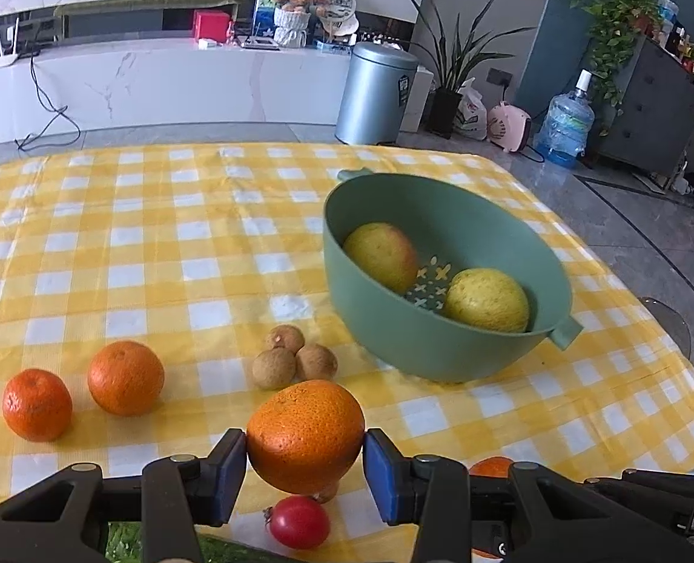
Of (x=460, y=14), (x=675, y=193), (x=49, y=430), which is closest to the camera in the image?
(x=49, y=430)

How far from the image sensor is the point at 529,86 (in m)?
2.342

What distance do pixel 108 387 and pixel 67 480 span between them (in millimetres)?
162

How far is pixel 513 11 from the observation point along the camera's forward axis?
1.997 metres

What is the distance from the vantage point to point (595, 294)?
1.590ft

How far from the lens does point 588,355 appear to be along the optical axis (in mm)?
391

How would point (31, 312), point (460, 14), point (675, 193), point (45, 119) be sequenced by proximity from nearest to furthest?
point (31, 312) → point (45, 119) → point (460, 14) → point (675, 193)

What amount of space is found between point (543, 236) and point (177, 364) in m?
0.483

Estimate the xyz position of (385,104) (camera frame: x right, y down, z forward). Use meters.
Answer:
(0.150, -0.662, 1.591)

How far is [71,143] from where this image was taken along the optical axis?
1346 millimetres

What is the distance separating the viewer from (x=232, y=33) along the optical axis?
5.210 feet

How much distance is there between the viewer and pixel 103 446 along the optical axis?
222 millimetres

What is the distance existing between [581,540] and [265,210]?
0.424m

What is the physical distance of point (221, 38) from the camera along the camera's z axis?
1549 millimetres

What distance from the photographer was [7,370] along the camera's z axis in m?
0.239

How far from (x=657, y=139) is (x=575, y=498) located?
3.474m

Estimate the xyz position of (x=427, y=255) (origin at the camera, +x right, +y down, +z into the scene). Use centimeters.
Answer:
(7.7, -2.6, 42.8)

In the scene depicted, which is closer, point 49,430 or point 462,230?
point 49,430

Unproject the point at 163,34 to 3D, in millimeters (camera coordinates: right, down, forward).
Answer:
(-719, -1044, 1548)

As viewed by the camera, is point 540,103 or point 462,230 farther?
point 540,103

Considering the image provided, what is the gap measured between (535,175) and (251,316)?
2.066m

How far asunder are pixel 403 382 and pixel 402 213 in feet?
0.532

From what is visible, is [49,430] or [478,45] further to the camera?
[478,45]
